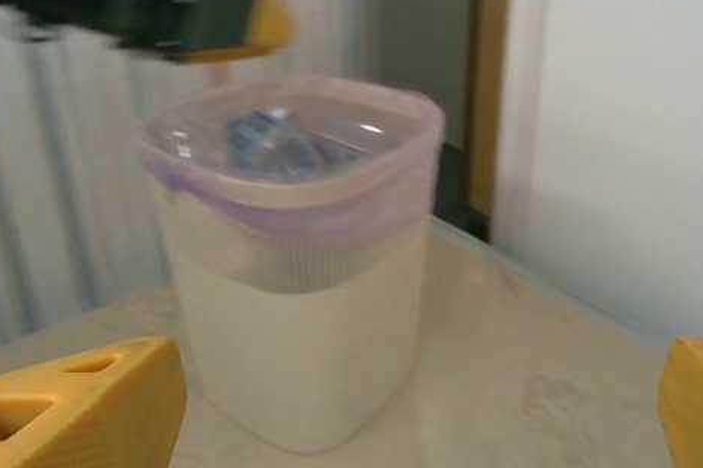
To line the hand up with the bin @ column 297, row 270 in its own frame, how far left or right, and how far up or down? left by 0.101 meters, then down by 0.229 meters
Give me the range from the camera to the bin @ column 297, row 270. 0.478 meters
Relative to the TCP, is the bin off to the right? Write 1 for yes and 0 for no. 0
